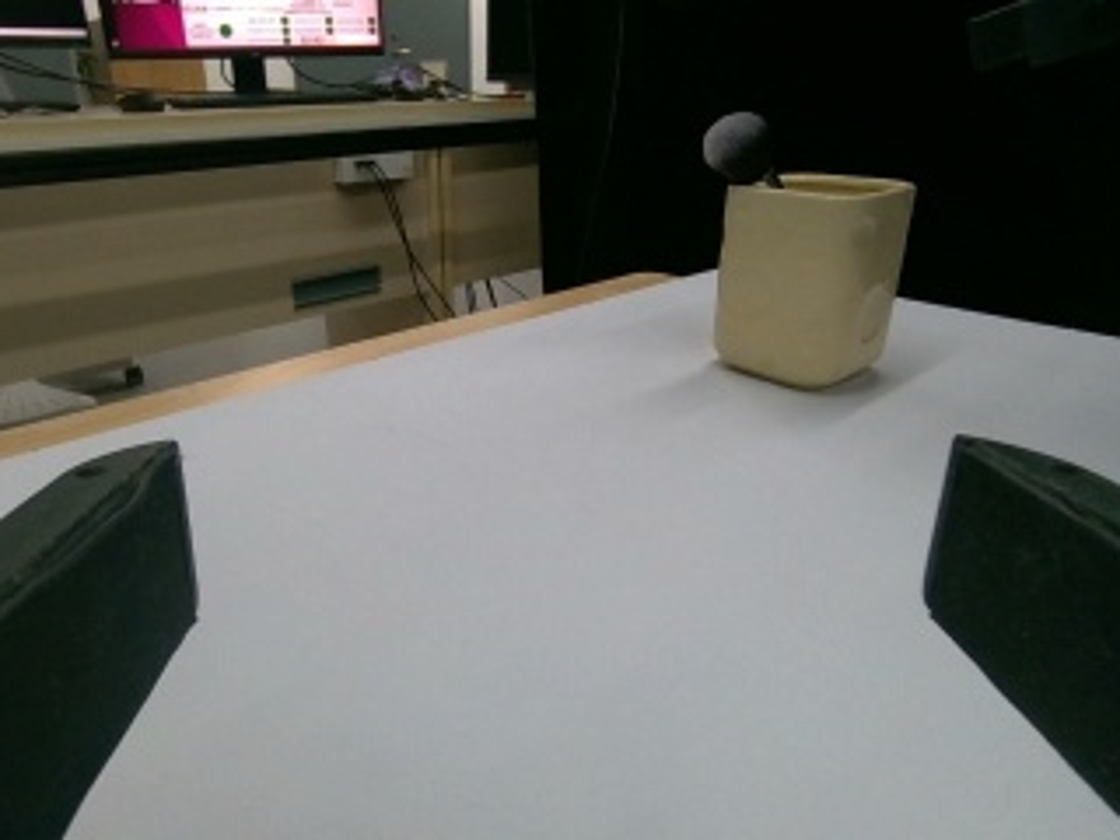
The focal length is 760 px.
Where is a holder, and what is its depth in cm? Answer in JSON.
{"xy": [806, 278], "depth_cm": 40.4}
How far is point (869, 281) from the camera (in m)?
0.406
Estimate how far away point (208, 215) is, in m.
1.385
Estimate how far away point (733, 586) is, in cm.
26.9
